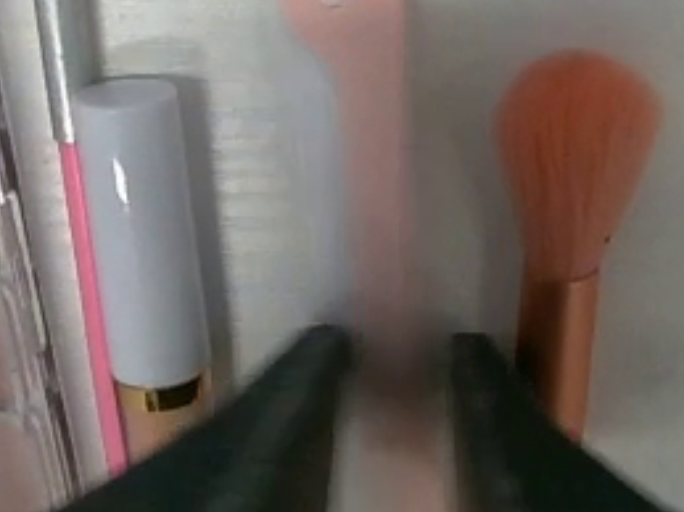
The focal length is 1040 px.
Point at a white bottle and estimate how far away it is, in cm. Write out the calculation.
Pixel: (143, 230)
Endpoints: (95, 274), (199, 259)
Size in the image = √((199 - 95)² + (274 - 259)²) = 105 px
Real size ≈ 1.4 cm
Distance from the camera = focal length · real size / size in the image = 1040 · 1.4 / 105 = 13.9 cm
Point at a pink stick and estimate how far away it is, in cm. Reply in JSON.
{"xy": [360, 75], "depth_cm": 13.3}
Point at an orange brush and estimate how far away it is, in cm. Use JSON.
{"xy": [571, 151], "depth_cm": 13.2}
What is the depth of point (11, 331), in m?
0.145
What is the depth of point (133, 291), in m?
0.138
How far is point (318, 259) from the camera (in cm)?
14.3
